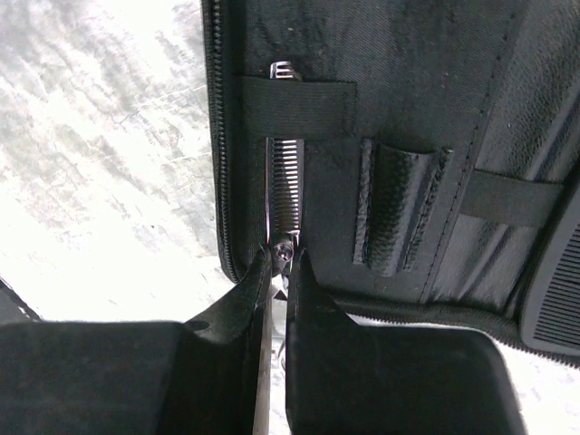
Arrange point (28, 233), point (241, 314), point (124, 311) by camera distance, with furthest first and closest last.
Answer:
1. point (124, 311)
2. point (28, 233)
3. point (241, 314)

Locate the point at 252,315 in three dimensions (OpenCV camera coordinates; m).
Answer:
(-0.010, 0.023, 0.081)

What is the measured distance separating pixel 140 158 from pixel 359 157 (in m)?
0.085

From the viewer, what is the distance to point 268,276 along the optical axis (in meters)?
0.113

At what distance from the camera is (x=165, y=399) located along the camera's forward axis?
1.31 inches

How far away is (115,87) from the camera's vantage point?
0.127 meters

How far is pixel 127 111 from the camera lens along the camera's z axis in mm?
131

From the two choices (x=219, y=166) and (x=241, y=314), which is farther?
(x=219, y=166)

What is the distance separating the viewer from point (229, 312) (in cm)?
8.4

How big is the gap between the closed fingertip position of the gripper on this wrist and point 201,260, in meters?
0.042

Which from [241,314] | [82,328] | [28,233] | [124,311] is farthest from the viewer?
[124,311]

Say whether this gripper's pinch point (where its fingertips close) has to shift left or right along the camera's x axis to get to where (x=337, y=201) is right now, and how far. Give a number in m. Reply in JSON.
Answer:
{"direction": "right", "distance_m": 0.021}

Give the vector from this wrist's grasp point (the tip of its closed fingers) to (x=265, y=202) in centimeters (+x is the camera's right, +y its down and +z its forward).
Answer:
(-0.7, -2.4, -0.9)

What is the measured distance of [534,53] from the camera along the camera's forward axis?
10.3cm

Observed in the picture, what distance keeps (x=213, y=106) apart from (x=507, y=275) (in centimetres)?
13.2

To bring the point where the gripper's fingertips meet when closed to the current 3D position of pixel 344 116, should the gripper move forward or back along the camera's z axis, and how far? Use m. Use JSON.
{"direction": "back", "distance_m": 0.031}

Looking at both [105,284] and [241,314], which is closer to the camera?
[241,314]

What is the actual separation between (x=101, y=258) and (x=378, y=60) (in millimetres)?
151

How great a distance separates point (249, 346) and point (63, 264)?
0.156 metres

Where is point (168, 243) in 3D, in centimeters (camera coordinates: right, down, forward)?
(-5.9, 1.3, 16.2)

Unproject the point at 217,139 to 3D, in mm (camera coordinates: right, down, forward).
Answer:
(-28, -28, 128)

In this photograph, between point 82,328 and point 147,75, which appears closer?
point 82,328

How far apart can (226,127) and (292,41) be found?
0.037 m

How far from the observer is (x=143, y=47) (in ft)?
0.391

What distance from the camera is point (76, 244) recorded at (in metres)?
0.167

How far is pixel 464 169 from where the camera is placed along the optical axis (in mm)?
122

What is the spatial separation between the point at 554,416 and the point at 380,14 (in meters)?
0.232
